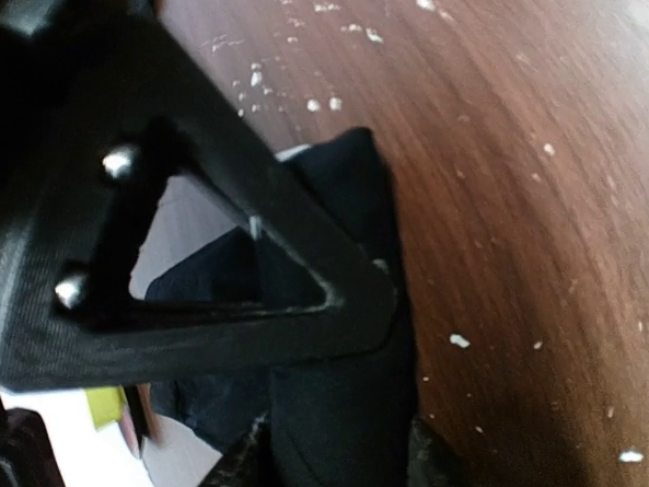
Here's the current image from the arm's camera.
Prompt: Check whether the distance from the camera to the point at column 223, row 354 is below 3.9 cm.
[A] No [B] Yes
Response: [A]

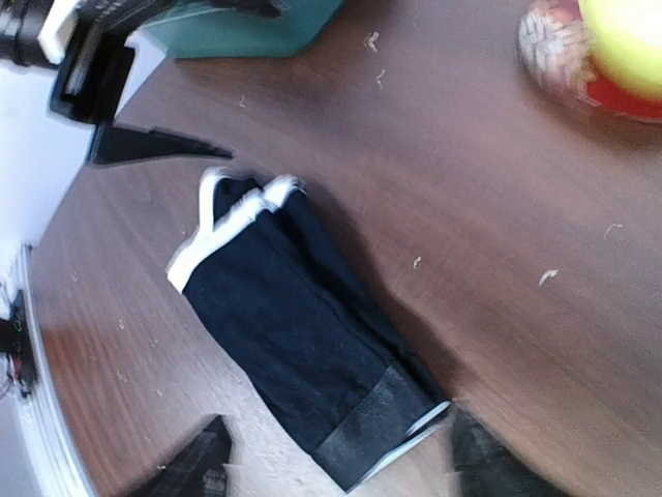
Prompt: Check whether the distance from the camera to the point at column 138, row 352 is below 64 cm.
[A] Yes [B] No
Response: [A]

